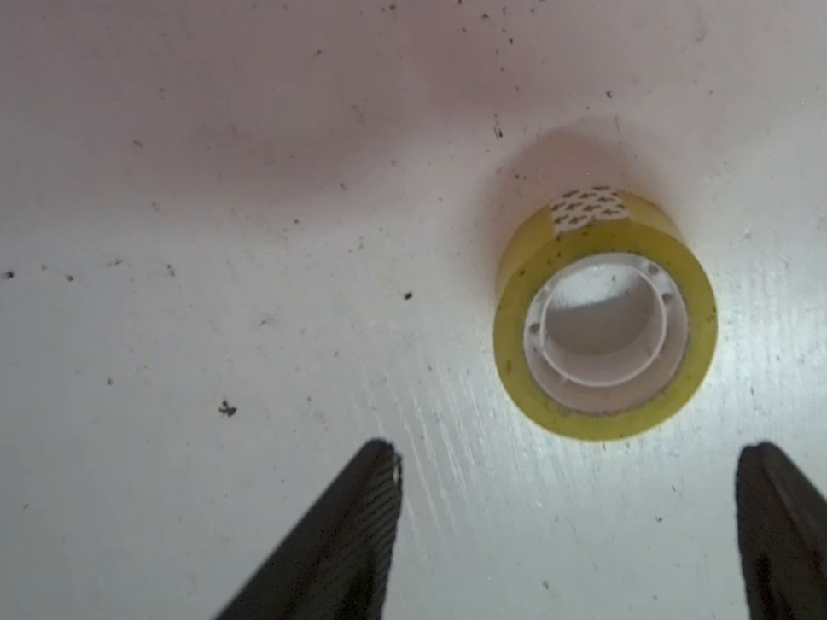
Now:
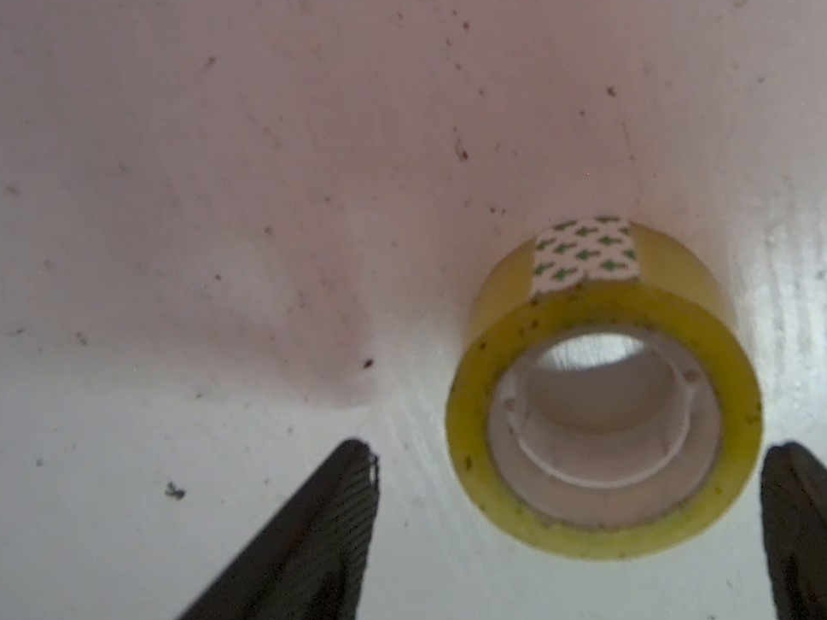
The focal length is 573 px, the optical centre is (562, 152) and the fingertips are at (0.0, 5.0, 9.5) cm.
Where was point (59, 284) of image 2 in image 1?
[160, 223]
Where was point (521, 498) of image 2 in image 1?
[547, 394]
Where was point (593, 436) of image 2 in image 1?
[593, 356]
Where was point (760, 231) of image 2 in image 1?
[707, 200]
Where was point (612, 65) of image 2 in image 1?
[611, 75]
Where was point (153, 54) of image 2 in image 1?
[273, 44]
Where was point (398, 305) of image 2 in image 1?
[437, 249]
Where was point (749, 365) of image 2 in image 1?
[708, 281]
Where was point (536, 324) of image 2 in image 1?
[559, 254]
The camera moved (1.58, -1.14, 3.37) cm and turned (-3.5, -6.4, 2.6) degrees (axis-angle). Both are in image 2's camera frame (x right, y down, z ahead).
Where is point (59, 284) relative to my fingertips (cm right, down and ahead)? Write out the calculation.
Same point in image 1: (160, 223)
Lens distortion: small
Without the rotation = (160, 223) rotated by (3.5, 6.4, -2.6) degrees = (254, 200)
Disparity in x = 254 - 59 = 195 px
Pixels from centre = 254 - 562 = -308 px
Depth = (focal length × move right - pixels from centre × move ahead) / disparity = (573 × 1.58 - (-308) × 3.37) / 195 = (905.34 - (-1037.96)) / 195 = 1943.3 / 195 = 10.0 cm
Right of the camera = (x - centre x) × depth / focal length = (59 - 562) × 10.0 / 573 = -8.8 cm
Down from the camera = (y - centre y) × depth / focal length = (284 - 152) × 10.0 / 573 = 2.3 cm
Offset = (right, down, depth) - fingertips = (-8.8, 2.3, 10.0) - (0.0, 5.0, 9.5) = (-8.8, -2.7, 0.5) cm
Between the fingers? no
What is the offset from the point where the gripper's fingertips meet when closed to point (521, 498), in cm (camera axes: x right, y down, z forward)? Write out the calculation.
Same point in image 1: (547, 394)
Lens distortion: small
Without the rotation = (547, 394) rotated by (3.5, 6.4, -2.6) degrees = (621, 354)
Disparity in y = 354 - 498 = -144 px
Pixels from centre = 354 - 152 = 202 px
Depth = (focal length × move down - pixels from centre × move ahead) / disparity = (573 × (-1.14) - 202 × 3.37) / (-144) = (-653.22 - 680.74) / (-144) = -1333.96 / (-144) = 9.3 cm
Right of the camera ≈ -0.7 cm
Down from the camera ≈ 5.2 cm
Offset = (right, down, depth) - fingertips = (-0.7, 5.2, 9.3) - (0.0, 5.0, 9.5) = (-0.7, 0.2, -0.2) cm
Between the fingers? yes
